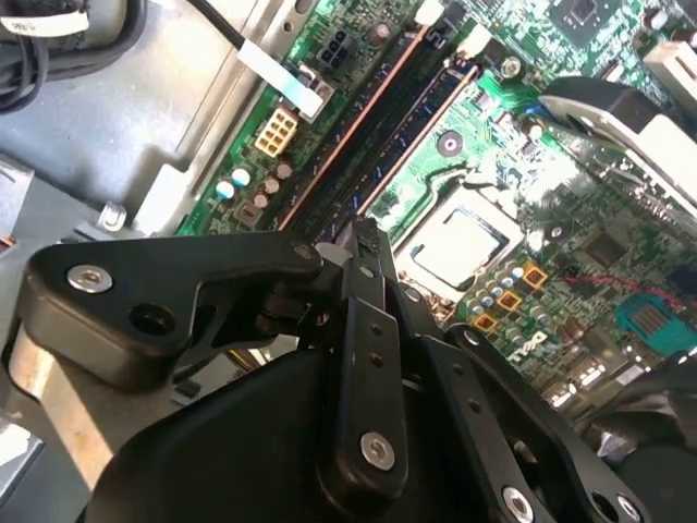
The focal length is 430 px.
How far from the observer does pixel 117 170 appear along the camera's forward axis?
213mm

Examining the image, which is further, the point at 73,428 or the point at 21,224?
the point at 21,224

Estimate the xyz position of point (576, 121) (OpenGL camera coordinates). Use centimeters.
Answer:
(8.2, 5.0, -15.4)

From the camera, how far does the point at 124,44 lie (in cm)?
17.9

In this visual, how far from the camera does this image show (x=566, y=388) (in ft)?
0.88

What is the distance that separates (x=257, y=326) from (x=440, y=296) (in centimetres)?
14.6

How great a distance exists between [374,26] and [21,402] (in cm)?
16.5

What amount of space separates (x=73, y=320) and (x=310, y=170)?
13.2 centimetres

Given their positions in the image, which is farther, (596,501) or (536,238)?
(536,238)

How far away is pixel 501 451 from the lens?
0.07 metres

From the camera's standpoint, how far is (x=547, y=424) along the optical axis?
93 mm

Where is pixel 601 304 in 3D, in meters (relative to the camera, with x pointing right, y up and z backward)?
(0.145, -0.025, -0.244)

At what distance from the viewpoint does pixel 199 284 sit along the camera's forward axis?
8.1cm

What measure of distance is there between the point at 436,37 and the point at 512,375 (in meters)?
0.12

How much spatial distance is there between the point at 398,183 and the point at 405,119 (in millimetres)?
33

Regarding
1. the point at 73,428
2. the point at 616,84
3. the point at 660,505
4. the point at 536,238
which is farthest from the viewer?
the point at 536,238

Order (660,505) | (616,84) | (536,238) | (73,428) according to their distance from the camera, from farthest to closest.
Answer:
(536,238) > (660,505) > (616,84) > (73,428)

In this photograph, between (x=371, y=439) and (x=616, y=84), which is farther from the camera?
(x=616, y=84)

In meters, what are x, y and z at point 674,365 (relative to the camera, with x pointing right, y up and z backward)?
(0.150, -0.048, -0.195)

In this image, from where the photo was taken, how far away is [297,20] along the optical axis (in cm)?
17.8

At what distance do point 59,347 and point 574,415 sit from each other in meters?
0.28

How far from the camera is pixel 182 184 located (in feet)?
0.68

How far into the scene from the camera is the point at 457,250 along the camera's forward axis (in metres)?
0.22
